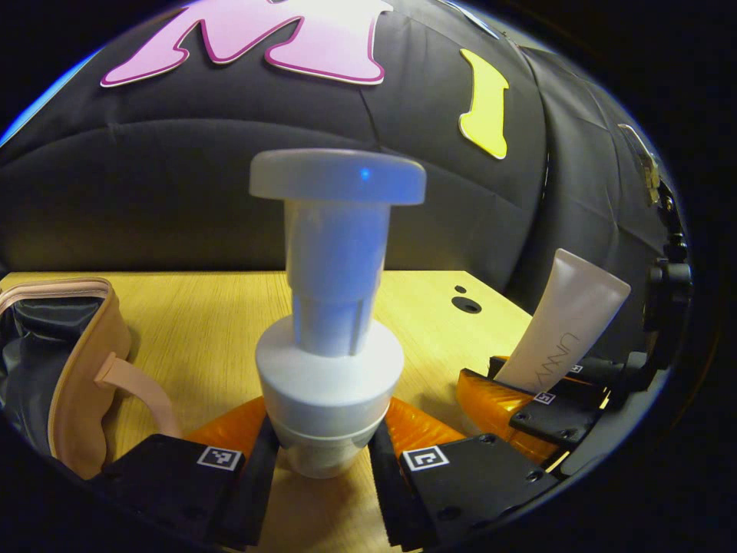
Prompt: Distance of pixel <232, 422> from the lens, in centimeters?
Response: 8.3 cm

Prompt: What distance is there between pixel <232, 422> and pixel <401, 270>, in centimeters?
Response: 42.5 cm

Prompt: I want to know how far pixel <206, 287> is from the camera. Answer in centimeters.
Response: 29.4 cm

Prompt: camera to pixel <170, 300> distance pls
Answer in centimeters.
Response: 24.6 cm

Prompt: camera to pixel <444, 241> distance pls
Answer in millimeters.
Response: 475 mm

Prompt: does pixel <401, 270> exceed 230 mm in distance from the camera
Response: yes

